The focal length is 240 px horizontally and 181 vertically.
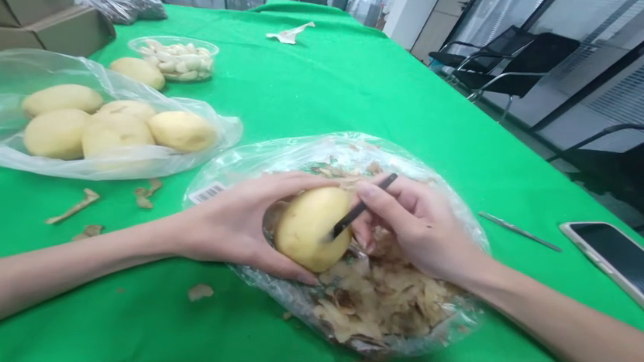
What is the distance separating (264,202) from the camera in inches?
7.20

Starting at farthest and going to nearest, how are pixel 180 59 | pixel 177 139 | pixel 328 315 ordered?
pixel 180 59, pixel 177 139, pixel 328 315

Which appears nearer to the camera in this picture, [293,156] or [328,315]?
[328,315]

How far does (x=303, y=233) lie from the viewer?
0.18m

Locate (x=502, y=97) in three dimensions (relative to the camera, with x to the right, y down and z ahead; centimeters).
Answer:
(166.1, -101.9, 219.8)

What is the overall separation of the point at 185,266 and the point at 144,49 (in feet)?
1.54

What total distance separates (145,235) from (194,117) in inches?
6.89

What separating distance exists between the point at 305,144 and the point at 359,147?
2.96 inches

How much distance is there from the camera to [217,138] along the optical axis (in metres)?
0.29

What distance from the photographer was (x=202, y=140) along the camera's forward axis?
0.27 meters

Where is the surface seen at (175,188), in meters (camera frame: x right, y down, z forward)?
(-0.148, 0.009, 0.243)

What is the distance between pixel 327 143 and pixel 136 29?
0.75m

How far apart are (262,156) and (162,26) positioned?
791mm

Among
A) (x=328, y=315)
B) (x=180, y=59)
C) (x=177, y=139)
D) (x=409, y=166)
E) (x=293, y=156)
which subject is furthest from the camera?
(x=180, y=59)

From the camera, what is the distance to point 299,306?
17.7 cm

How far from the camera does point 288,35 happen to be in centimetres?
75.1

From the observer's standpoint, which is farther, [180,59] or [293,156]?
[180,59]

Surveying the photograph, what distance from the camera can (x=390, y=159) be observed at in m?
0.32

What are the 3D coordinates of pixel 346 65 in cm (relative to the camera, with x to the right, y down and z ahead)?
(7.0, -42.8, 64.2)

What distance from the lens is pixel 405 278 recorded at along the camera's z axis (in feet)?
0.68

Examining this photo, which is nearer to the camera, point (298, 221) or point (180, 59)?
point (298, 221)

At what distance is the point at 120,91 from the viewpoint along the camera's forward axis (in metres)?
0.28

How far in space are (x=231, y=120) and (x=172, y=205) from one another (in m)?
0.17
